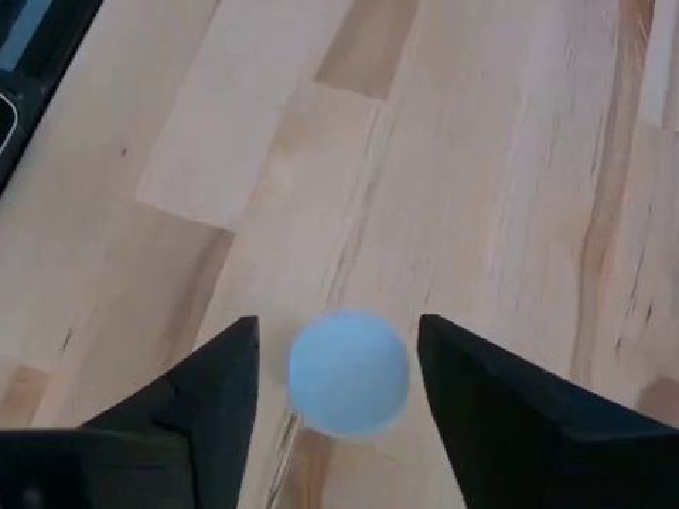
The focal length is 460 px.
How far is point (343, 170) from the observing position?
6.92 inches

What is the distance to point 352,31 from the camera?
0.631 ft

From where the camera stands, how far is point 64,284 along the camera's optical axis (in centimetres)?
16.0

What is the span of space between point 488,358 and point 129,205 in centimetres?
14.2

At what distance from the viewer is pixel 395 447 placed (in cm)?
15.0

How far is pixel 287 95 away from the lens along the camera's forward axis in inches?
7.23

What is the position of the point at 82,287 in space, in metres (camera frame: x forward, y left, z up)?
(0.160, 0.094, -0.012)

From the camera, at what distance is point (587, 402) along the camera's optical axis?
2.65 inches

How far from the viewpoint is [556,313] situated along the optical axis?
0.538 ft

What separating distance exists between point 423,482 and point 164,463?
12.0 cm

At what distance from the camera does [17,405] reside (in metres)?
0.149

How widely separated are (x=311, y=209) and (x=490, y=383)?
108mm

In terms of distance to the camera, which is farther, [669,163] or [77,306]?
[669,163]

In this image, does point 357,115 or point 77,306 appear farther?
point 357,115

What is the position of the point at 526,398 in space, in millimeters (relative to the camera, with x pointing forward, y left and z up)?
(68, -27, -21)

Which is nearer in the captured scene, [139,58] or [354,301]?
[354,301]

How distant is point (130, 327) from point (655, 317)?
7.16 inches

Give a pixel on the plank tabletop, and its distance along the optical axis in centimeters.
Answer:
(507,168), 17.8 centimeters

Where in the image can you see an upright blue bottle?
[347,371]
